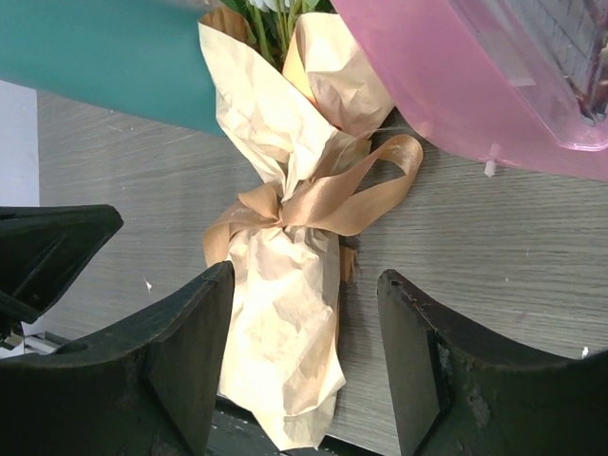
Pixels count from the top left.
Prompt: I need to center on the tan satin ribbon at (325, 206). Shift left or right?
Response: Right

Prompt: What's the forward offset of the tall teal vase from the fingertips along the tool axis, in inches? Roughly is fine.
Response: ~6 inches

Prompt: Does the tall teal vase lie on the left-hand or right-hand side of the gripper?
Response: Left

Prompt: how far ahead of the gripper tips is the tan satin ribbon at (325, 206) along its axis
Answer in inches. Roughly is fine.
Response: ~3 inches

